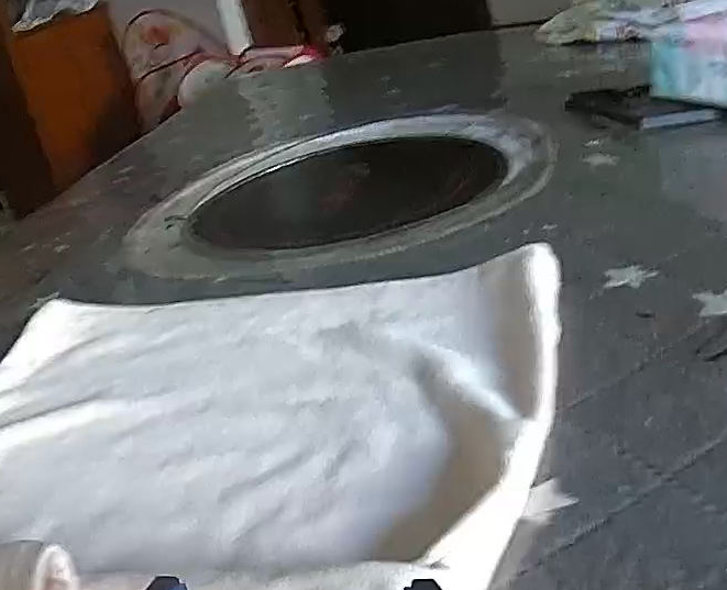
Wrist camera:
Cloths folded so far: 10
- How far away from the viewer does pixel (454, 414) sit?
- 0.286m
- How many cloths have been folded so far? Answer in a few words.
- 10 cloths
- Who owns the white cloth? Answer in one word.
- Unknown
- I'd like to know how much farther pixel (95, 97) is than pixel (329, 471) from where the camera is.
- 3.360m
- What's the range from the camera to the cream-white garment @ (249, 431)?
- 0.309m
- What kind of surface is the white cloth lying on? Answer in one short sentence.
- It is lying on a gray surface with a pattern of light stars.
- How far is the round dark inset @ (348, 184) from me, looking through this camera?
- 0.588m
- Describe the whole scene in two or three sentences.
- A white cloth lies spread out in front of an oval dark area with a pale rim, on a gray surface decorated with stars. A flat dark object and a pale blue and pink item sit toward the upper right. Patterned fabric and an orange-brown piece that looks like furniture are visible in the background.
